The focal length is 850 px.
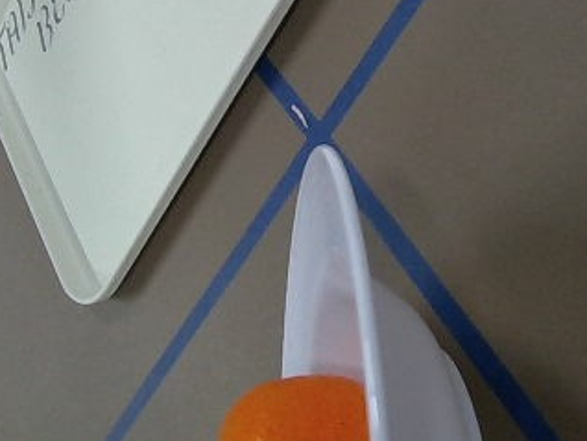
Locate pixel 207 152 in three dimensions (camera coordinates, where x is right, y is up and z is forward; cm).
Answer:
(-4.3, 3.5, 43.2)

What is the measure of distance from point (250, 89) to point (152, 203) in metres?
0.092

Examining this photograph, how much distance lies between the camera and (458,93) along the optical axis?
12.58 inches

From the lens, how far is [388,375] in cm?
17.4

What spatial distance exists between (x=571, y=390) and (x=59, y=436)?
0.340m

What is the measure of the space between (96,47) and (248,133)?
0.156 m

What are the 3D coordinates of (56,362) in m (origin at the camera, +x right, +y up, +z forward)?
(-0.144, -0.086, 0.529)

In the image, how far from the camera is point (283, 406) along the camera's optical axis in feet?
0.702

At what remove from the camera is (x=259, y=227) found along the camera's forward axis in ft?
1.312

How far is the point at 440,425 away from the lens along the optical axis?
178 millimetres

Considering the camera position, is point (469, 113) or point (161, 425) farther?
point (161, 425)

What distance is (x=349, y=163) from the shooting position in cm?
35.9

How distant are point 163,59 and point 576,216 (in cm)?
25.7

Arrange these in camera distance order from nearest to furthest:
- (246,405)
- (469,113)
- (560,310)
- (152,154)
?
(246,405) → (560,310) → (469,113) → (152,154)

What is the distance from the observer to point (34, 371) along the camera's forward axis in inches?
21.55

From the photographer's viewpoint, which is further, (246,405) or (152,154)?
(152,154)

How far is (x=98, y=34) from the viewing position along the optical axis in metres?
0.512

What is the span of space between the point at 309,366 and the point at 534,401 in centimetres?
7.7

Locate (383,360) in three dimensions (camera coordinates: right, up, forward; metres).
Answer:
(0.018, -0.028, 0.175)

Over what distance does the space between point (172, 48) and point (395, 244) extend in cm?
18.7

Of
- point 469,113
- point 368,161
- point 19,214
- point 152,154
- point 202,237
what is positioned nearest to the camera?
point 469,113

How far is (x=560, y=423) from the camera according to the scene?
0.282m

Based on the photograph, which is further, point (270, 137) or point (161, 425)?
point (161, 425)
